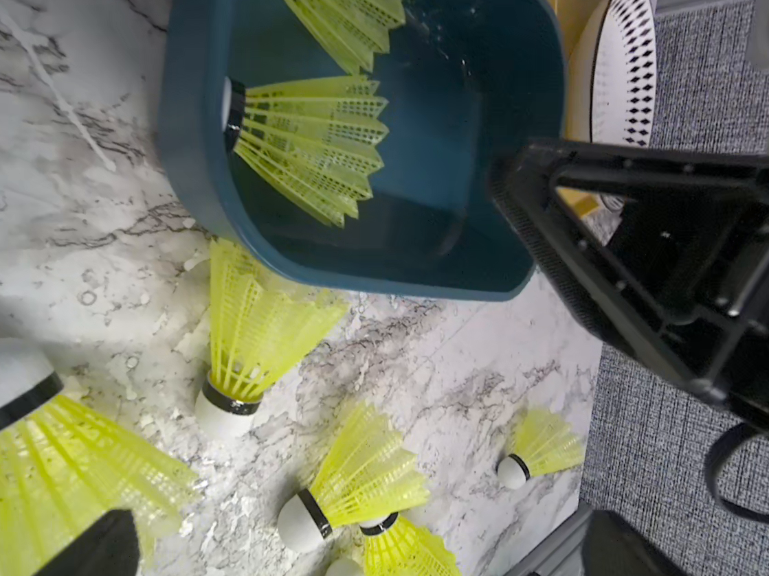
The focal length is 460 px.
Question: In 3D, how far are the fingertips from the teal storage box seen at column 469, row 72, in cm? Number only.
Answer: 29.3

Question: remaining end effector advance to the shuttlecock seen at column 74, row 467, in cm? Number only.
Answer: 3.8

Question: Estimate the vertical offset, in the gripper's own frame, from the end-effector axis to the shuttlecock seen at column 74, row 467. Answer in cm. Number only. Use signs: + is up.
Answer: -2.5

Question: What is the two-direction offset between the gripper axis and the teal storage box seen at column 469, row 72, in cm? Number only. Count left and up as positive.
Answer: [-8.1, 5.9]

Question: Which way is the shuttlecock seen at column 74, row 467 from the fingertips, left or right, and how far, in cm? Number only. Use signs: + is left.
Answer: 8.4

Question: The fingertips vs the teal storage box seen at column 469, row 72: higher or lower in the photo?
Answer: lower

